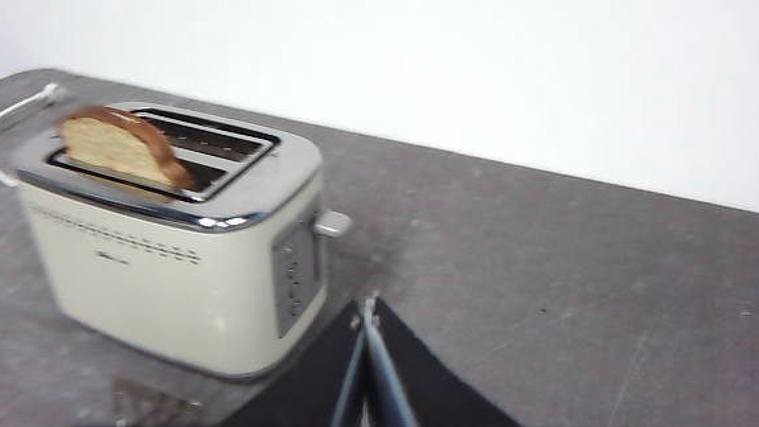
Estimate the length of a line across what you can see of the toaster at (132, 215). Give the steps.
True span: about 26.5 cm
Edges: (20, 181), (326, 275)
Span in pixels = sqrt((326 - 20)^2 + (275 - 181)^2) = 320 px
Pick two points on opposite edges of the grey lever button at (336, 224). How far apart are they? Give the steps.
True span: about 2.8 cm
Edges: (316, 220), (348, 227)
Span in pixels = sqrt((348 - 316)^2 + (227 - 220)^2) = 33 px
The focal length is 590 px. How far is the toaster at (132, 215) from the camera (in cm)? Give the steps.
Depth = focal length * true span / span in pixels = 590 * 26.5 / 320 = 48.9 cm
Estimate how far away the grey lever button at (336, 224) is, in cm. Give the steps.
Depth = focal length * true span / span in pixels = 590 * 2.8 / 33 = 50.1 cm
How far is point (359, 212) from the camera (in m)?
0.744
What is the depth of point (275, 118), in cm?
96.8
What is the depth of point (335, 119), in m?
0.933
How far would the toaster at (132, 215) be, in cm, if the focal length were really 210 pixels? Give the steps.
Depth = focal length * true span / span in pixels = 210 * 26.5 / 320 = 17.4 cm
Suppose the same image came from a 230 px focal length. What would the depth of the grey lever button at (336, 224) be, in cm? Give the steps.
Depth = focal length * true span / span in pixels = 230 * 2.8 / 33 = 19.5 cm
